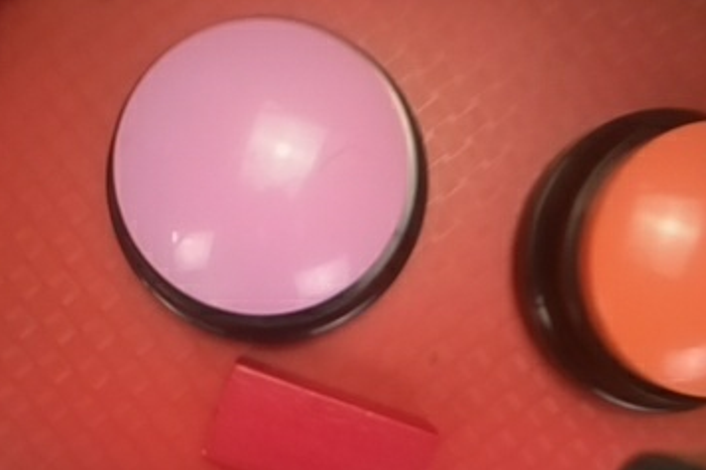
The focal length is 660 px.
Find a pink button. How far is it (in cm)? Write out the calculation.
Location: (268, 167)
Edge pixels: (268, 18), (268, 338)
Size in pixels = 338 − 18 = 320 px
Actual size ≈ 8.1 cm
Distance from the camera = focal length × actual size ÷ size in pixels = 660 × 8.1 ÷ 320 = 16.7 cm
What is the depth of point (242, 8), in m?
0.184
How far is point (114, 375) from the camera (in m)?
0.187
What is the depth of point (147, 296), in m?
0.186
